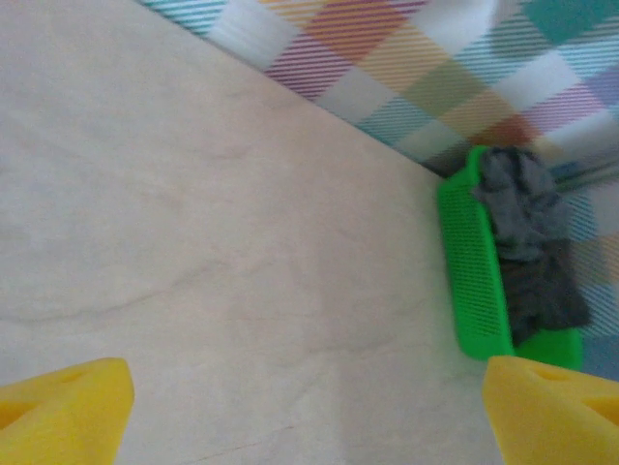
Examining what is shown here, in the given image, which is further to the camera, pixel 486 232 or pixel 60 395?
pixel 486 232

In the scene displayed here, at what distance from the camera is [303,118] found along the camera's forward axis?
531 mm

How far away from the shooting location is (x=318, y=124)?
54.7 cm

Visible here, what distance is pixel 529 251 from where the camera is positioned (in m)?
0.596

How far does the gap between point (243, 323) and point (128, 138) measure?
0.217 metres

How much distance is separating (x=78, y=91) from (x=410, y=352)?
507mm

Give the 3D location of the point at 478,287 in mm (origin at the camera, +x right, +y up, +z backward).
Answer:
(266, -81, -576)

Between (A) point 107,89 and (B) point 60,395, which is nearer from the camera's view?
(B) point 60,395

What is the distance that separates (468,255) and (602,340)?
302 millimetres

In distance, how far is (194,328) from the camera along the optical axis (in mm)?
360

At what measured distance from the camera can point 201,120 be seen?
16.81 inches

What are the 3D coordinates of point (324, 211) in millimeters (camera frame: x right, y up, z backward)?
(27, 29, -508)

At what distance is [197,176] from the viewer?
0.406m

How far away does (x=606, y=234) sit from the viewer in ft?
2.237

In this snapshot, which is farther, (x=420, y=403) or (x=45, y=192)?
(x=420, y=403)

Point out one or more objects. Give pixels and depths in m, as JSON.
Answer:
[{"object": "basket", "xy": [474, 280], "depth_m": 0.586}, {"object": "grey t-shirt", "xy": [517, 208], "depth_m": 0.565}]

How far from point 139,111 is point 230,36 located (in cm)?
16.3

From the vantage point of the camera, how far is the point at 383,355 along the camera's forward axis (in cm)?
50.4
